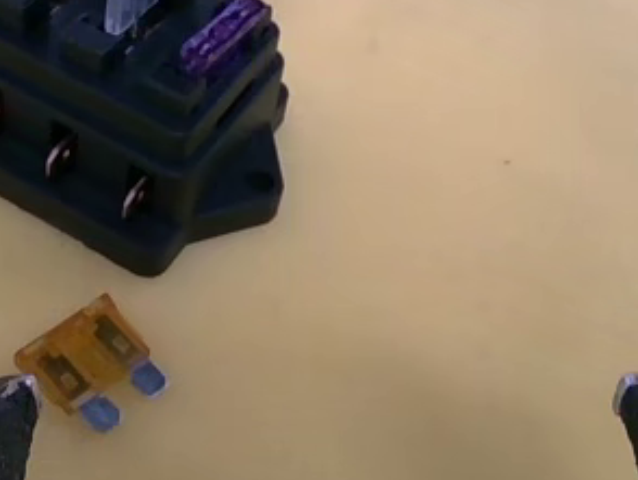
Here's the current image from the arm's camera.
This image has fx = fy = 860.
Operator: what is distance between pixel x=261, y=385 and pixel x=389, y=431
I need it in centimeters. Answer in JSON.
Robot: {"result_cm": 2.3}
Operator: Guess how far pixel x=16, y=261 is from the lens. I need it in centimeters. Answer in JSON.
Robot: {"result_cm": 15.0}
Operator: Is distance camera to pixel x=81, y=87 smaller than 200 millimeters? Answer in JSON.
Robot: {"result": true}
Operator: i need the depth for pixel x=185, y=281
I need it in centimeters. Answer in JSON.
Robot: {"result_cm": 15.7}
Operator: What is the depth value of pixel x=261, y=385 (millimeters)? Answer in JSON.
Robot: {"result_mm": 146}
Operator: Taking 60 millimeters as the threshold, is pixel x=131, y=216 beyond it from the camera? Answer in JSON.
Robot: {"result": true}
